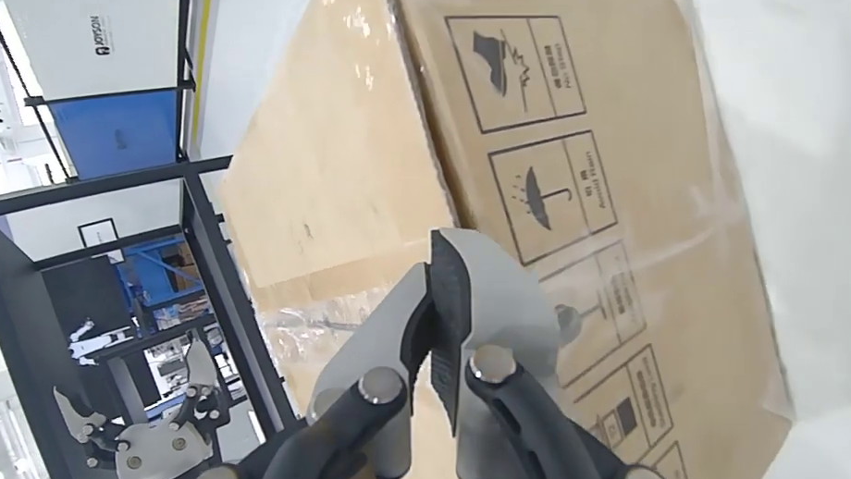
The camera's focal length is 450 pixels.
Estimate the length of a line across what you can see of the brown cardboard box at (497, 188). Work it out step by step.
Actual size: about 25.7 cm
Endpoints: (271, 85), (768, 311)
Size in pixels = sqrt((768 - 271)^2 + (311 - 85)^2) = 546 px
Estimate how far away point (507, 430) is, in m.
0.08
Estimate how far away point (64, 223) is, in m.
2.73
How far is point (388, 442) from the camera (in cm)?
7.9
